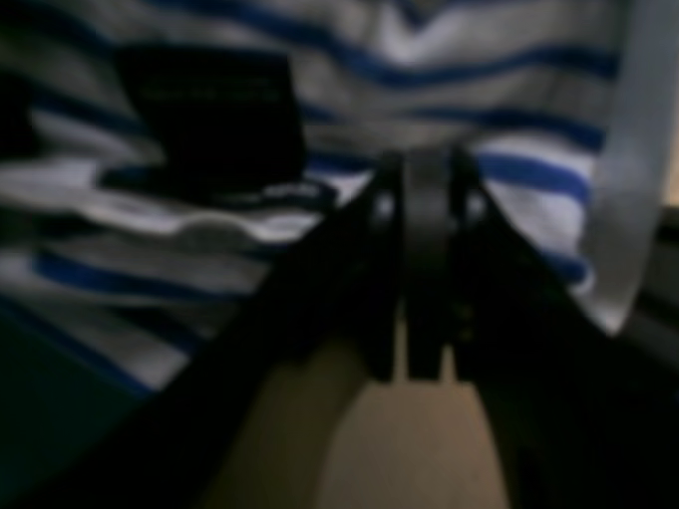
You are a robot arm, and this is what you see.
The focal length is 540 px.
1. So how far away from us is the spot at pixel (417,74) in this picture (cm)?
15.0 cm.
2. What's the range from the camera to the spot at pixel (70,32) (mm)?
Close to 157 mm.
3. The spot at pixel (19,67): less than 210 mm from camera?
Yes.
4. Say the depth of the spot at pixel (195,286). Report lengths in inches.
Its depth is about 6.3 in.
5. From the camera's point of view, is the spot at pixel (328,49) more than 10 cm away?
Yes.
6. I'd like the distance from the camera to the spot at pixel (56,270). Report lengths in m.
It's about 0.161 m away.
